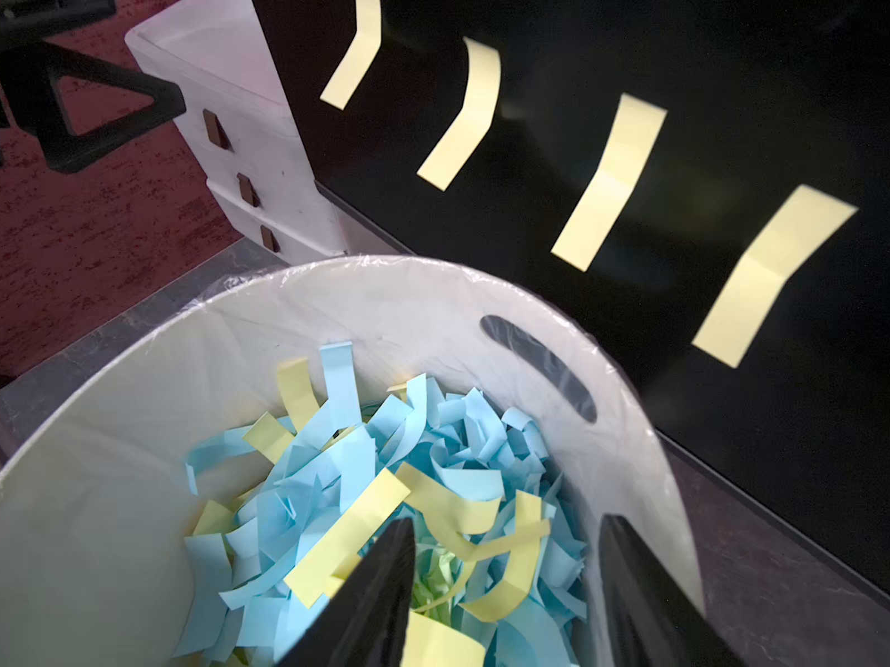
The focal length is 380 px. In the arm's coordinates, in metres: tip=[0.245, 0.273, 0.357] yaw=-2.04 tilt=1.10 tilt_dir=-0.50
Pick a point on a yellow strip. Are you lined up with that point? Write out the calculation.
Yellow strip: pixel (347, 543)
Going straight down, the gripper lands at: (489, 586)
Offset right in the image: about -0.078 m
Offset up in the image: about 0.017 m
Image right, in the arm's axes = (cos(yaw), sin(yaw)) = (cos(-2.04), sin(-2.04)) = (-0.452, -0.892)
Image up, in the arm's axes = (-sin(yaw), cos(yaw)) = (0.892, -0.452)
Move = offset right * image right + offset up * image up = -0.078 * (-0.452, -0.892) + 0.017 * (0.892, -0.452) = (0.050, 0.062) m
New position = tip + move = (0.245, 0.273) + (0.050, 0.062) = (0.295, 0.335) m
Distance to move = sqrt(0.050^2 + 0.062^2) = 0.080 m
Lined up (within 0.02 m)? 0.080 >= 0.02, so no
